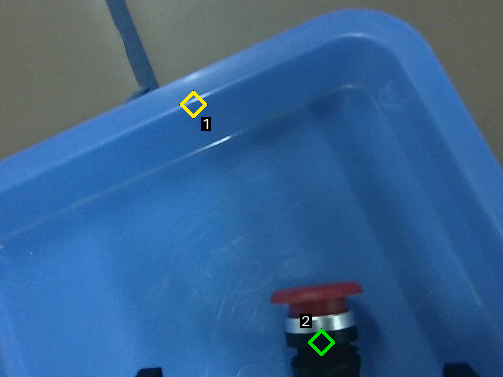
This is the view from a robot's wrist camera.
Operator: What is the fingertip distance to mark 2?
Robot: 0.021 m
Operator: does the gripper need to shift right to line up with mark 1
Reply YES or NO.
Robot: NO
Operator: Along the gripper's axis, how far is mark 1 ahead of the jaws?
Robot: 0.055 m
